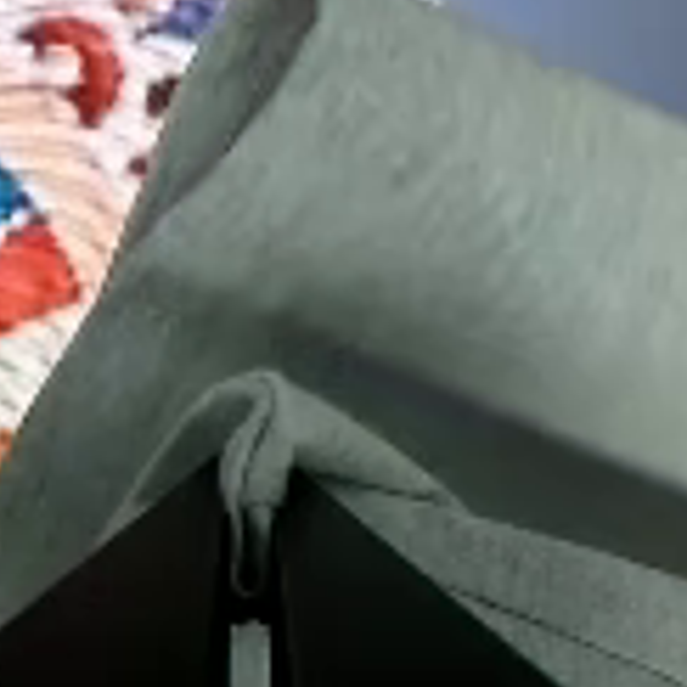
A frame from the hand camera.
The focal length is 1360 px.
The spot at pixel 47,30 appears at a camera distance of 230 millimetres.
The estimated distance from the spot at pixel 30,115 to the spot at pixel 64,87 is 8 millimetres.
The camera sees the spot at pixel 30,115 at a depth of 232 millimetres.
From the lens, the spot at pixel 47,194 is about 237 millimetres away.
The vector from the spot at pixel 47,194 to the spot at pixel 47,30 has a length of 29 millimetres.
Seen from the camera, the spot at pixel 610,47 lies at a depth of 266 millimetres.
